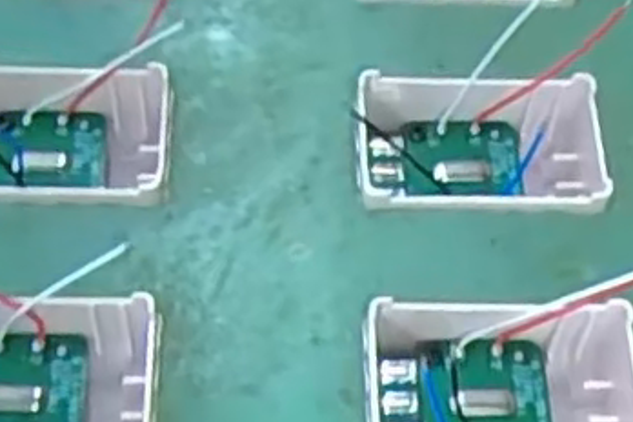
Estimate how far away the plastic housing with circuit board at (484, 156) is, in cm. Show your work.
Opposite edges: (354, 142), (604, 145)
Real size ≈ 3.2 cm
Size in the image = √((604 - 354)² + (145 - 142)²) = 250 px
Focal length ≈ 1110 px
Depth = focal length · real size / size in the image = 1110 · 3.2 / 250 = 14.2 cm
